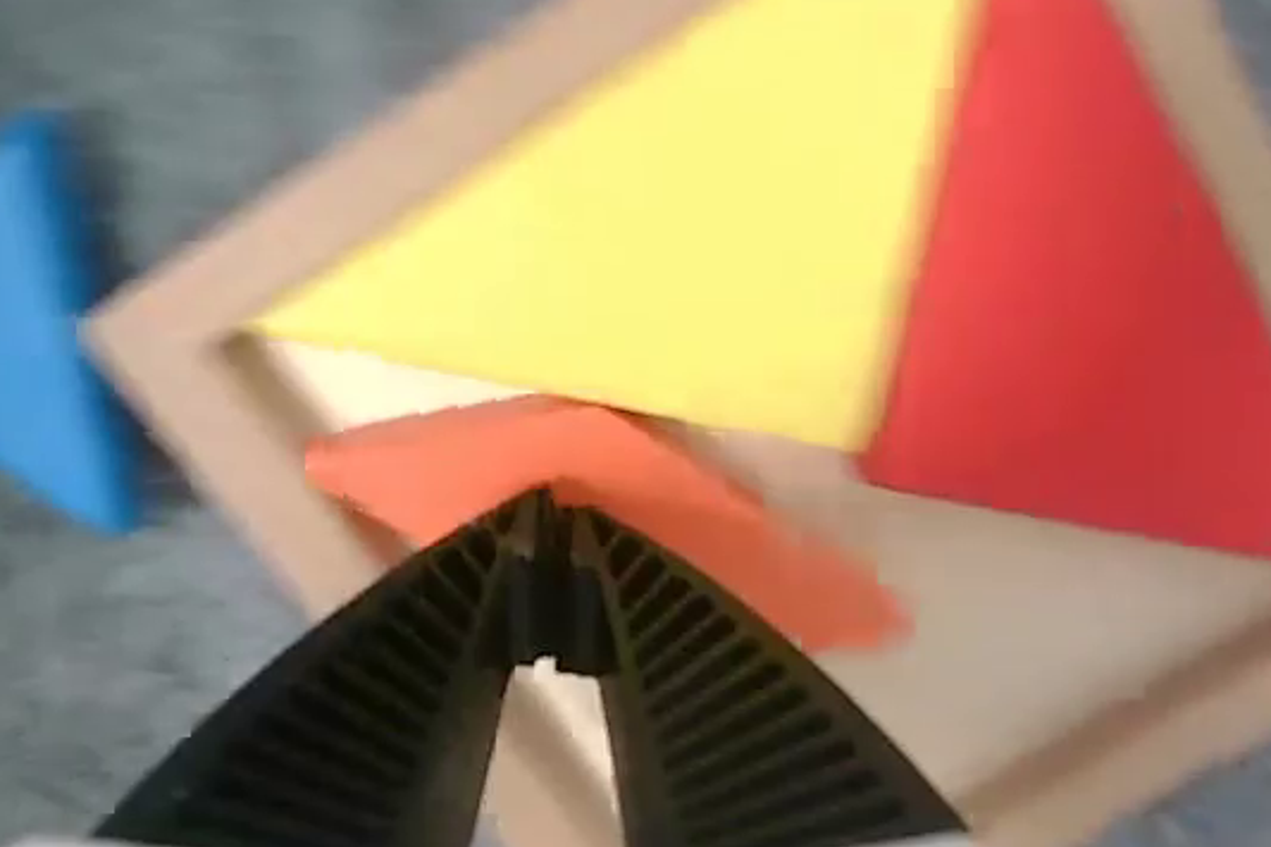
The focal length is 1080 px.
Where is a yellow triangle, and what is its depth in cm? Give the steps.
Position in the image: (692, 246)
Endpoints: (626, 65), (874, 424)
Size in pixels = sqrt((874 - 626)^2 + (424 - 65)^2) = 436 px
Actual size: about 4.9 cm
Distance = focal length * actual size / size in pixels = 1080 * 4.9 / 436 = 12.1 cm
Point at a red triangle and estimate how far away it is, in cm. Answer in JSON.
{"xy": [1095, 378], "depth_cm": 12.4}
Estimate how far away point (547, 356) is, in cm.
12.0
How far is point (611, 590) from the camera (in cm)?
10.4
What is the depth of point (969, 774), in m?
0.143
